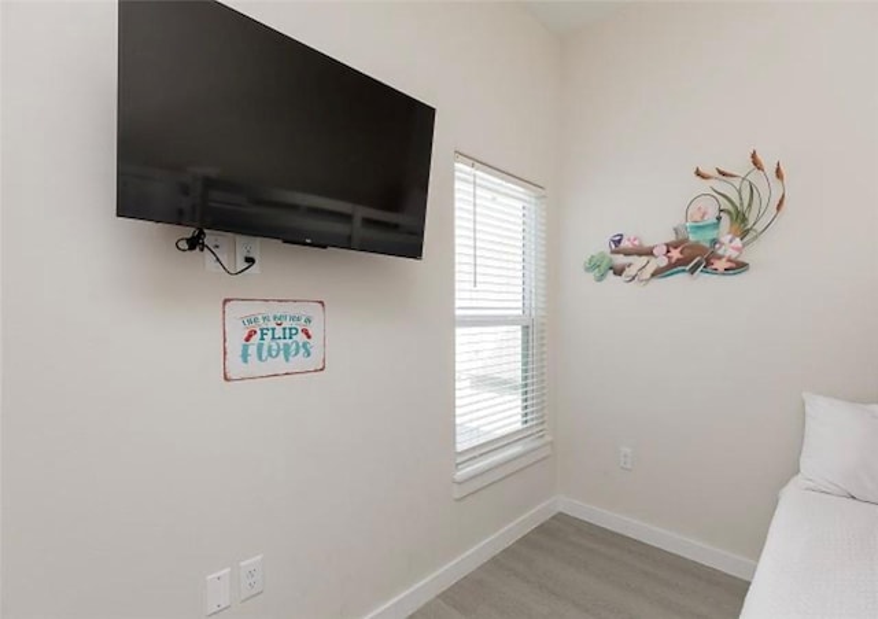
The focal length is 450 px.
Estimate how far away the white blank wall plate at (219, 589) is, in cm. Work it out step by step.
Endpoints: (217, 571), (218, 613)
Real span ≈ 12.5 cm
Span in the image = √((218 − 217)² + (613 − 571)²) = 42 px
Distance = focal length × real span ÷ span in the image = 450 × 12.5 ÷ 42 = 133.9 cm
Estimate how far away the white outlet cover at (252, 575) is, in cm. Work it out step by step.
Endpoints: (250, 558), (251, 598)
Real span ≈ 12.6 cm
Span in the image = √((251 − 250)² + (598 − 558)²) = 40 px
Distance = focal length × real span ÷ span in the image = 450 × 12.6 ÷ 40 = 141.8 cm
